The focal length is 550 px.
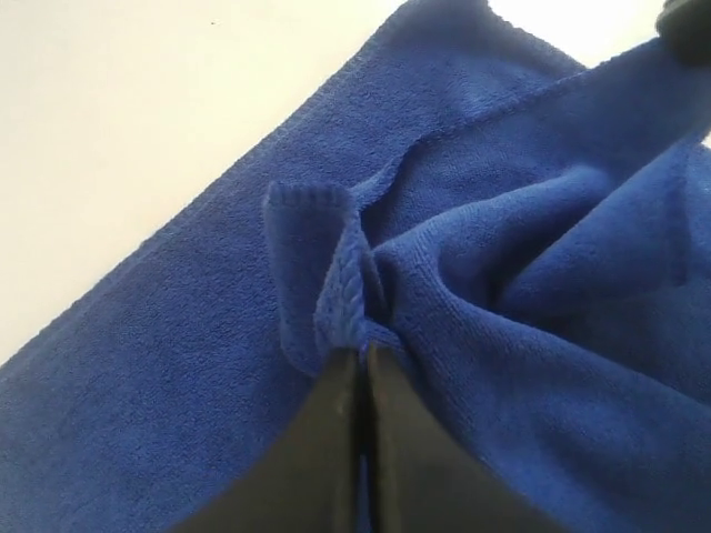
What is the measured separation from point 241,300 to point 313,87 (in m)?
0.103

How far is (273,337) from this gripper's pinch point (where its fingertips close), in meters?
0.084

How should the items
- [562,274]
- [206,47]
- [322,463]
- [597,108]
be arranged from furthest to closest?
[206,47] > [597,108] > [562,274] > [322,463]

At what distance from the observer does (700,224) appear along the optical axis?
0.647 feet

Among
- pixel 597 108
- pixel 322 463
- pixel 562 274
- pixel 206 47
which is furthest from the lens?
pixel 206 47

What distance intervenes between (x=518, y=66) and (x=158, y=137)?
6.27 inches

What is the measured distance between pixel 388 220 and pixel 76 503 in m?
0.143

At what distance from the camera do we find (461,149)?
0.219 metres

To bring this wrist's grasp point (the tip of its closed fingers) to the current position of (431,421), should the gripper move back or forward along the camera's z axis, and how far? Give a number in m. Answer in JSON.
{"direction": "back", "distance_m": 0.034}

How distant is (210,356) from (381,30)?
15.8 centimetres

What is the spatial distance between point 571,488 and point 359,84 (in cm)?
17.1

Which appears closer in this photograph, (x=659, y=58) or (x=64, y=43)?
(x=659, y=58)

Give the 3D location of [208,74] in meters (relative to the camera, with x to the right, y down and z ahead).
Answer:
(-0.067, -0.078, 0.255)

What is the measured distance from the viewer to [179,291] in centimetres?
20.9

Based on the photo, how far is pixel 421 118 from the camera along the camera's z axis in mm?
228

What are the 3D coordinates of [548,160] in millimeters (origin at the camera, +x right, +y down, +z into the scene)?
(76, -32, 214)

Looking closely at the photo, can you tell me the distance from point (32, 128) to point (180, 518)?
184mm

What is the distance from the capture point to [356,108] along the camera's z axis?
234 mm

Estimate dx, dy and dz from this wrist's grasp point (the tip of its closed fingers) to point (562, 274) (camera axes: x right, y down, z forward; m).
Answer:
(0.063, -0.022, 0.050)

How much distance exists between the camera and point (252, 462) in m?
0.181

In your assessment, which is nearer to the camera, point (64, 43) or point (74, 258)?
point (74, 258)

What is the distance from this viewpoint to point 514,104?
22.4 centimetres

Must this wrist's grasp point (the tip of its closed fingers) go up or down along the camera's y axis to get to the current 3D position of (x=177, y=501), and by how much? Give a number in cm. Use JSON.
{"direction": "down", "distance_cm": 5.2}

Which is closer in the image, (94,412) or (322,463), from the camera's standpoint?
(322,463)

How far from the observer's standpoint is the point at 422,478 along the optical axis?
70 mm

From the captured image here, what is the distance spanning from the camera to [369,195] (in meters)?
0.206

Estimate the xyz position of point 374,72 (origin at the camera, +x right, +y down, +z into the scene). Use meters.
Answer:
(0.009, -0.074, 0.240)
